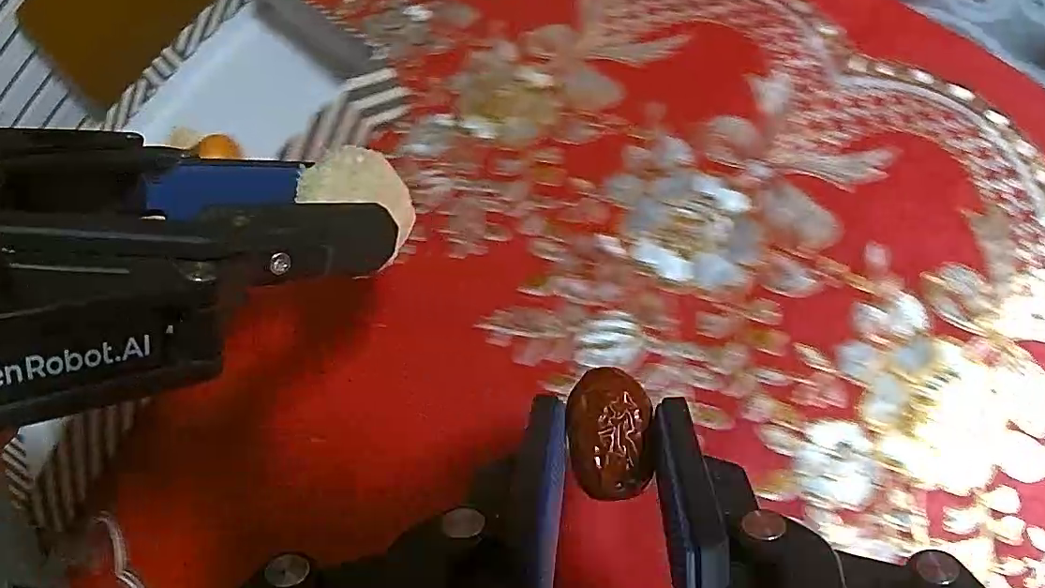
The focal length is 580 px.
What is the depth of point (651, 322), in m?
0.19
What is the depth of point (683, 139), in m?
0.22
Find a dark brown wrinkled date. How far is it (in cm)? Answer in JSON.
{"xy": [609, 447], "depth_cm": 11.2}
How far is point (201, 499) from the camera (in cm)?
18.8
